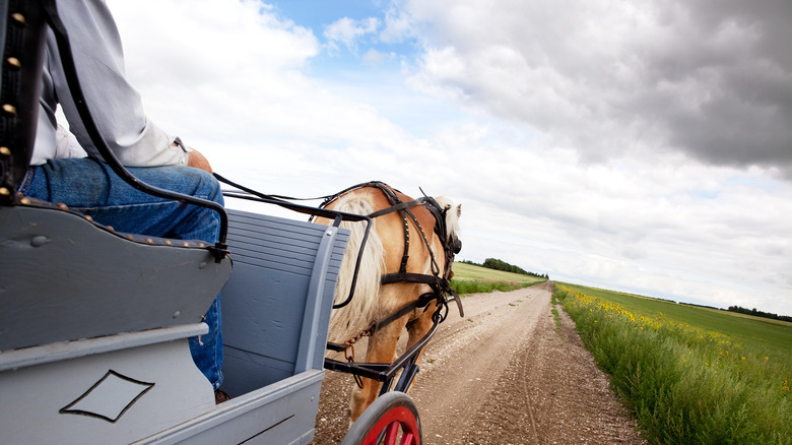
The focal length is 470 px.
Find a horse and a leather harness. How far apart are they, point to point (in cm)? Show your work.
Horse: at (390, 259), depth ≈ 260.0 cm
Leather harness: at (403, 273), depth ≈ 260.6 cm
Offset in the image plane ≈ 10.8 cm
Depth offset = 260.6 − 260.0 = 0.6 cm
Total distance = √(offset in the image plane² + depth offset²) = √(10.8² + 0.6²) = 10.8 cm
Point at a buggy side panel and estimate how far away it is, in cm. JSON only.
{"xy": [277, 298], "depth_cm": 177.4}
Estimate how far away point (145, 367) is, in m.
1.192
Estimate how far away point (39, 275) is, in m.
0.980
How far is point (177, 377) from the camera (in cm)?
125.1
